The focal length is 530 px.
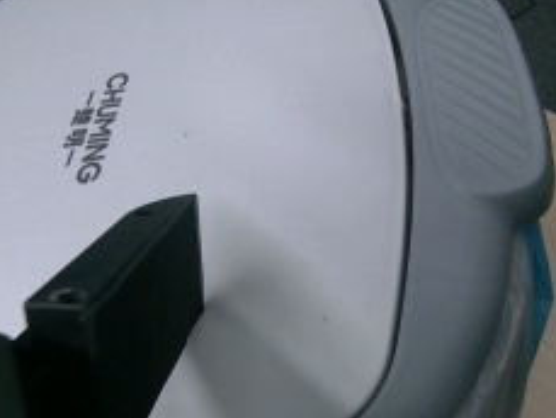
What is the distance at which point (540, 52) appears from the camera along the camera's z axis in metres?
1.279

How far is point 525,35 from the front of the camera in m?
1.320

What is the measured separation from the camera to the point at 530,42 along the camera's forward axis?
1.303 m

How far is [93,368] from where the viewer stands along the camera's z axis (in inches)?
2.76

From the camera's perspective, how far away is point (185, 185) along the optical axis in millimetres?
162

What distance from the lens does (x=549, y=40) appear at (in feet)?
4.237

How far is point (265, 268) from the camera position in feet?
0.430
